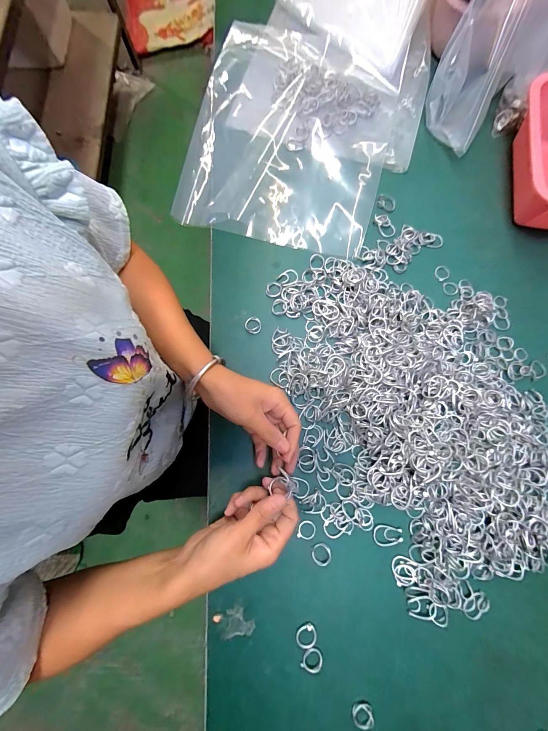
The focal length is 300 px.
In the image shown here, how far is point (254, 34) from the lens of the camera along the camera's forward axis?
0.525 m

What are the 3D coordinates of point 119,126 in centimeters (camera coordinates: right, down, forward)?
(-73.5, -113.5, 140.7)

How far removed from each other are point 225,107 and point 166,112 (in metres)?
1.128

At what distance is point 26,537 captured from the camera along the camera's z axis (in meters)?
0.191

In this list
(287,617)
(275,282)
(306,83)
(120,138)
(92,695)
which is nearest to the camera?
(287,617)

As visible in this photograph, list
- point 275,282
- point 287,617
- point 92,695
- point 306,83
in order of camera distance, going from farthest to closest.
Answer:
1. point 92,695
2. point 306,83
3. point 275,282
4. point 287,617

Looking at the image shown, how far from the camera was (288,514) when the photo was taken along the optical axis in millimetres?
296

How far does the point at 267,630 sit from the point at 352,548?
0.130 metres

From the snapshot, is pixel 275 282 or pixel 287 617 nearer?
pixel 287 617

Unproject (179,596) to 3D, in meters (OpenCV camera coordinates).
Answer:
(-0.082, 0.203, 0.259)

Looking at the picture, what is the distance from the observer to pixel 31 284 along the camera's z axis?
7.56 inches

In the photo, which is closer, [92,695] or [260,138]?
[260,138]

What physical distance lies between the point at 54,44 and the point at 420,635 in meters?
2.111

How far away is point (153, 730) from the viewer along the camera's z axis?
88.3cm

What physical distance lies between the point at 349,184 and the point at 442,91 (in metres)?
0.193

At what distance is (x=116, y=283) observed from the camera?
269 mm

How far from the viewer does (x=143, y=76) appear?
1481 millimetres

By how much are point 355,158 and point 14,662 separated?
0.718 m

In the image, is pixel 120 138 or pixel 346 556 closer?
pixel 346 556

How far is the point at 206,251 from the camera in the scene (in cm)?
129.8

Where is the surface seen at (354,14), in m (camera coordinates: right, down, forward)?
(0.142, -0.619, 0.523)

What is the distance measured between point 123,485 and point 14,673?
0.595ft

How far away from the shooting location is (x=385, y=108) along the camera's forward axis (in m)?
0.489
